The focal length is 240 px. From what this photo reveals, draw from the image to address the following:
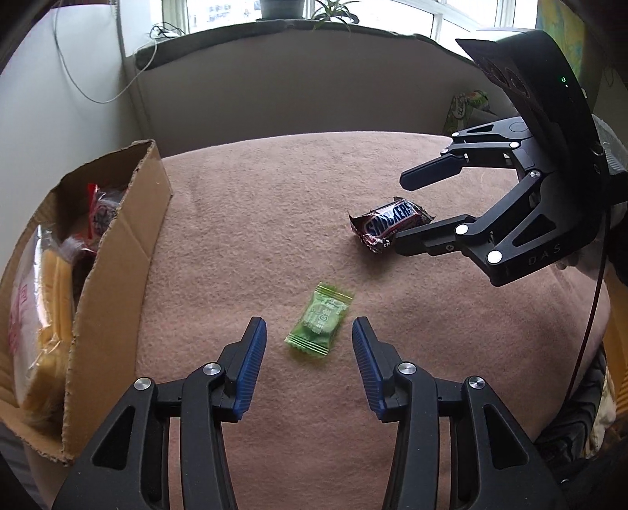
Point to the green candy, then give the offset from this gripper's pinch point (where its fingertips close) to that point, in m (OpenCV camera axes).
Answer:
(320,322), offset (0.007, 0.000, 0.004)

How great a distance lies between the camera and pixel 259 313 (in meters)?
0.146

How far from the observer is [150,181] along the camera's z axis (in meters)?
0.159

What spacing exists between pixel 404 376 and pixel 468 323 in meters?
0.108

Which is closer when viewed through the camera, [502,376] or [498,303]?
[502,376]

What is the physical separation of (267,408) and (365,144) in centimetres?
29.8

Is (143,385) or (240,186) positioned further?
(240,186)

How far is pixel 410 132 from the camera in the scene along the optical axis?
770 mm

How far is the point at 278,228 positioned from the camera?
7.41 inches

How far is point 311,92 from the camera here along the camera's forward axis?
1.915 feet

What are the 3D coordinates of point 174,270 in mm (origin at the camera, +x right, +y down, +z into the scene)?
(-101, 7, 162)

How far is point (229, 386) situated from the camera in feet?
0.236

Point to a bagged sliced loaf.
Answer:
[43, 314]

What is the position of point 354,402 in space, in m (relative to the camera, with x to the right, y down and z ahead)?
(0.024, 0.077, 0.114)

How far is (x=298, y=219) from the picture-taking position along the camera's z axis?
195 millimetres

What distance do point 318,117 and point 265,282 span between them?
680mm

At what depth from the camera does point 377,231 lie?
16.9 cm

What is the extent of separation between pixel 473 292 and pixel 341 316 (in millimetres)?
110
